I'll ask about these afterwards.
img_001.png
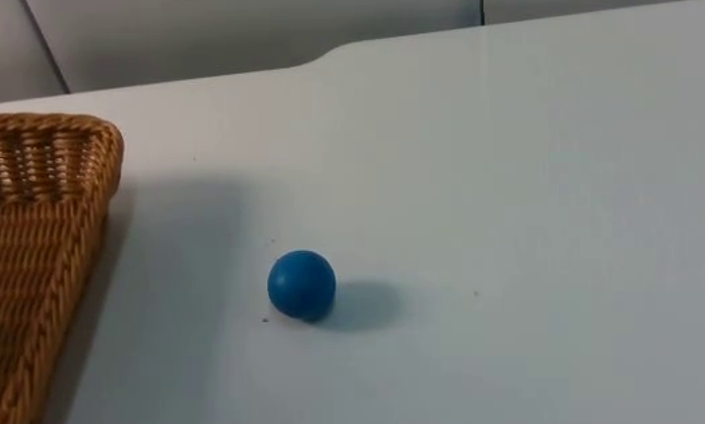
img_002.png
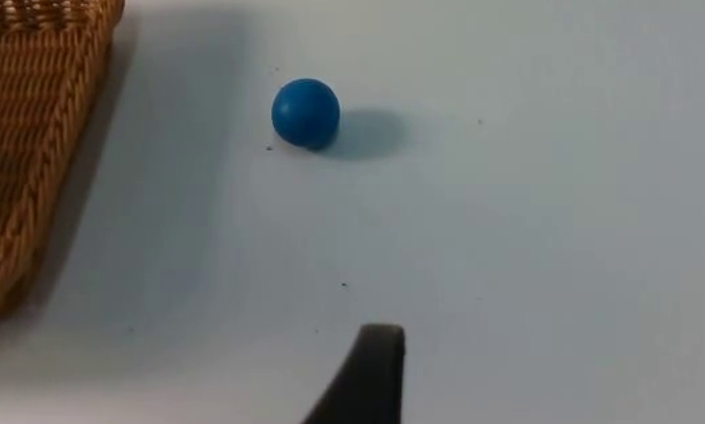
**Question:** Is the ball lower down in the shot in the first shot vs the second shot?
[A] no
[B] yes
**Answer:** [B] yes

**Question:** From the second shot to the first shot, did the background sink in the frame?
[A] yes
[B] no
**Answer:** [A] yes

